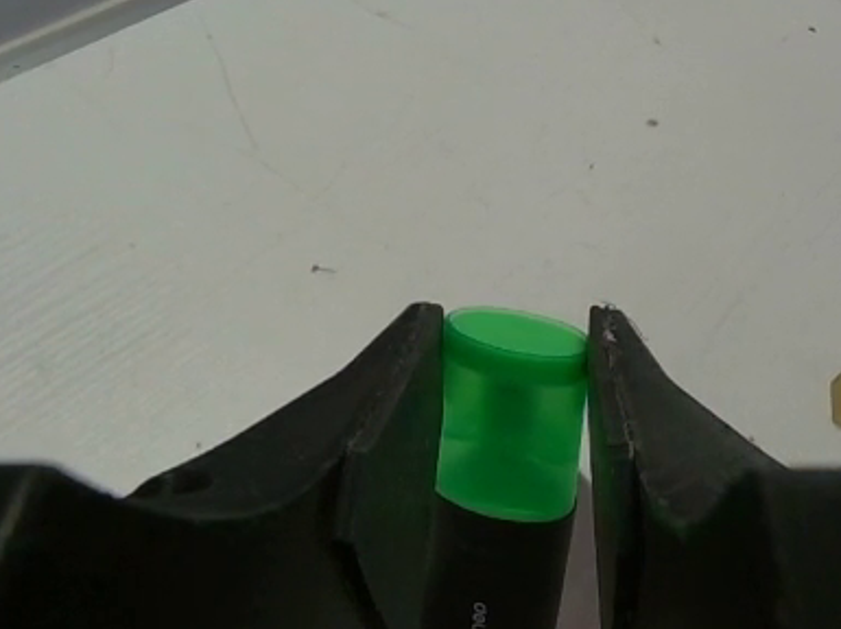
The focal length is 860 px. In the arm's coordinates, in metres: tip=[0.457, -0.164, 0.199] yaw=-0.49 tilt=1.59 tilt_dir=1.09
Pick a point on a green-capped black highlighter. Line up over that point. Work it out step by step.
Green-capped black highlighter: pixel (507, 409)
Going straight down, the gripper lands at: (516, 327)
Gap right in the picture ≈ -0.002 m
Gap up in the picture ≈ -0.020 m
Picture right, in the arm's axes = (cos(yaw), sin(yaw)) = (cos(-0.49), sin(-0.49)) = (0.882, -0.471)
Picture up, in the arm's axes = (-sin(yaw), cos(yaw)) = (0.471, 0.882)
Move = gap right * picture right + gap up * picture up = -0.002 * (0.882, -0.471) + (-0.020) * (0.471, 0.882) = (-0.011, -0.017) m
Target = tip + move = (0.457, -0.164) + (-0.011, -0.017) = (0.446, -0.181) m
Length of the move = sqrt((-0.011)^2 + (-0.017)^2) = 0.02025 m
Lined up before the move (within 0.02 m)? 0.02025 >= 0.02, so no
